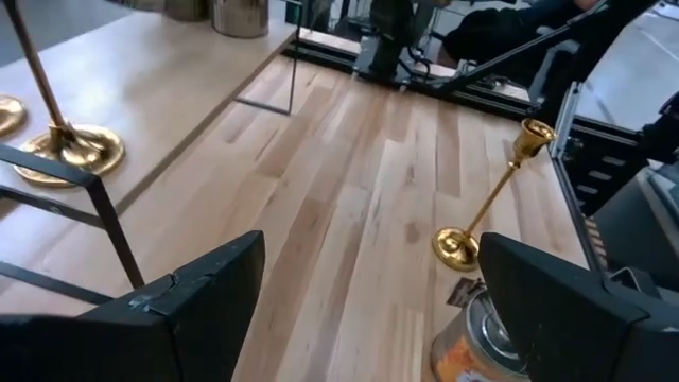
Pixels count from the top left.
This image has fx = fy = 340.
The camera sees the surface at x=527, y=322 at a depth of 0.083 meters.
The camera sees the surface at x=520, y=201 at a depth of 0.556 meters.
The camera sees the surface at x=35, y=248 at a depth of 0.357 meters.
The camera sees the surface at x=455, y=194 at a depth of 0.541 meters.
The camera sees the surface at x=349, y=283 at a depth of 0.394 meters.
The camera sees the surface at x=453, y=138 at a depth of 0.655 meters.
